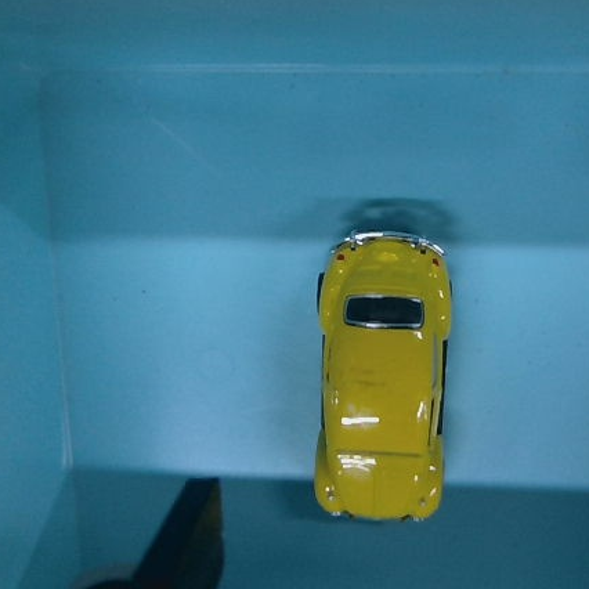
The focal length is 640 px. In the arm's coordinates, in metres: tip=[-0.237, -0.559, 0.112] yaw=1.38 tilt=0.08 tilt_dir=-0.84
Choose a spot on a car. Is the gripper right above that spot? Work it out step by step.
Car: at (385, 284)
Going straight down, the gripper lands at: (410, 414)
Offset right in the picture ≈ -0.008 m
Offset up in the picture ≈ 0.042 m
Picture right, in the arm's axes = (cos(yaw), sin(yaw)) = (cos(1.38), sin(1.38)) = (0.190, 0.982)
Picture up, in the arm's axes = (-sin(yaw), cos(yaw)) = (-0.982, 0.190)
Move = offset right × picture right + offset up × picture up = -0.008 × (0.190, 0.982) + 0.042 × (-0.982, 0.190) = (-0.043, 0.000) m
Target = tip + move = (-0.237, -0.559) + (-0.043, 0.000) = (-0.280, -0.559) m
Length of the move = √((-0.043)² + 0.000²) = 0.043 m
Lined up (within 0.02 m)? 0.043 ≥ 0.02, so no
